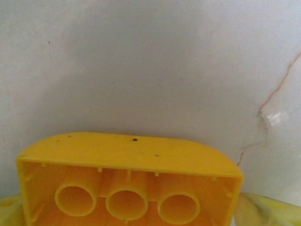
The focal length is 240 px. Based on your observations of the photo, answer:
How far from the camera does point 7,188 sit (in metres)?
0.097

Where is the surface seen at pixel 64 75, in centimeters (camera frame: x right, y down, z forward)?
(-2.9, -1.3, 8.0)

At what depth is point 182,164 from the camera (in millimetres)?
70

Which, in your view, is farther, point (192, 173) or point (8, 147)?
point (8, 147)

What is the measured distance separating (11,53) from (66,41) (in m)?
0.019

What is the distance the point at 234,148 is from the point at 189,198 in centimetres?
2.6

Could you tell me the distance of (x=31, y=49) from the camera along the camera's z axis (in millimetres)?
77

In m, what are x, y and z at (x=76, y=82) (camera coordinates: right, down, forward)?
(-0.025, -0.010, 0.081)

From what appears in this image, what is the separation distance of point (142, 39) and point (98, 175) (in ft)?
0.151

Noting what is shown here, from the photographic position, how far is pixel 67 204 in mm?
76

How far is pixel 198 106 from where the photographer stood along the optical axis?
8.4 cm

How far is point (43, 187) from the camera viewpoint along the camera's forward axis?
0.078m

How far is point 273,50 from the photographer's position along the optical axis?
3.05 inches

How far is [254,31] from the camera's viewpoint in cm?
7.5

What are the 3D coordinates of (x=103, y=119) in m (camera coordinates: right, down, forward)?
(-0.017, 0.002, 0.086)

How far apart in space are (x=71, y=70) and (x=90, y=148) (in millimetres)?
27

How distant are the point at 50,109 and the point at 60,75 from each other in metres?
0.014

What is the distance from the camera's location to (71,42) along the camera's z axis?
0.076 meters

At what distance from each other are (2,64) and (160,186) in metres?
0.066
